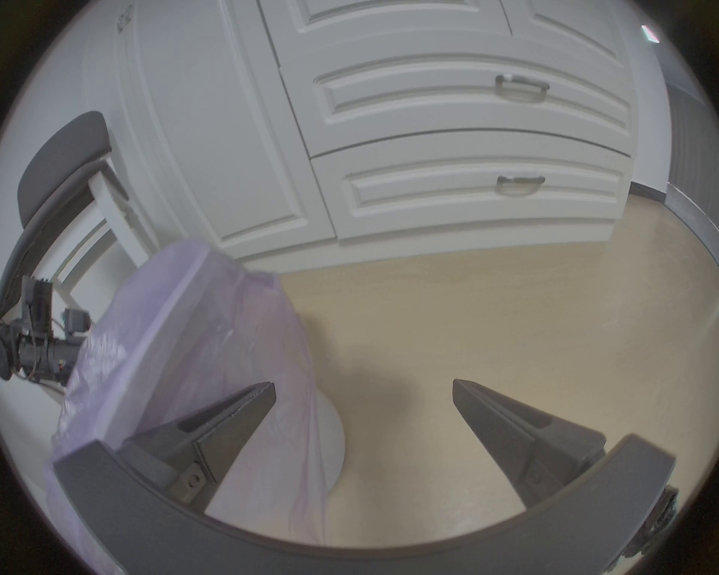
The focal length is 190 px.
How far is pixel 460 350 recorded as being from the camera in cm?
26.2

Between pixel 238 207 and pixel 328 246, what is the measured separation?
242mm

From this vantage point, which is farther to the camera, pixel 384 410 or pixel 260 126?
pixel 260 126

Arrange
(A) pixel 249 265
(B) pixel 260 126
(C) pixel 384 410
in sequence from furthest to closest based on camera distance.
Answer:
(A) pixel 249 265, (B) pixel 260 126, (C) pixel 384 410

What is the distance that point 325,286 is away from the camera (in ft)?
1.493

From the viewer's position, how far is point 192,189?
360 mm

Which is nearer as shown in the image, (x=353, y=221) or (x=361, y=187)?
(x=361, y=187)

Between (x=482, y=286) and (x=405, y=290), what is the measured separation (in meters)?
0.152

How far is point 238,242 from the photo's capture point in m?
0.465

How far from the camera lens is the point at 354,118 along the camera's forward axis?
261 millimetres

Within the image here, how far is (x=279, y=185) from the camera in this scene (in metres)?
0.356

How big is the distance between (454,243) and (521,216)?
162 millimetres

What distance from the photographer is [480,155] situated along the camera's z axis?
270 mm

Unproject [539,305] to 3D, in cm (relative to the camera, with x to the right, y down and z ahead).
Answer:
(32.1, 3.2, 26.9)

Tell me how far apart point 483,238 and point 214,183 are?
639 millimetres

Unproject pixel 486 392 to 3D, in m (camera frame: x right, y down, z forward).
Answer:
(0.057, 0.047, 0.071)

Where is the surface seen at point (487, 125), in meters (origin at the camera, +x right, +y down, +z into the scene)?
(0.218, -0.276, 0.232)

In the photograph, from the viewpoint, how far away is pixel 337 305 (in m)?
0.399

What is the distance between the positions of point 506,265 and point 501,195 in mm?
147

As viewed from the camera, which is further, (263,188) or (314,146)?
(263,188)

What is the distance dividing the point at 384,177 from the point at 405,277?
20.7cm

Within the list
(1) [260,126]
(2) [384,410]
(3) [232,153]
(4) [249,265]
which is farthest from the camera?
(4) [249,265]

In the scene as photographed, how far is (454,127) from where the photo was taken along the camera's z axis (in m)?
0.248
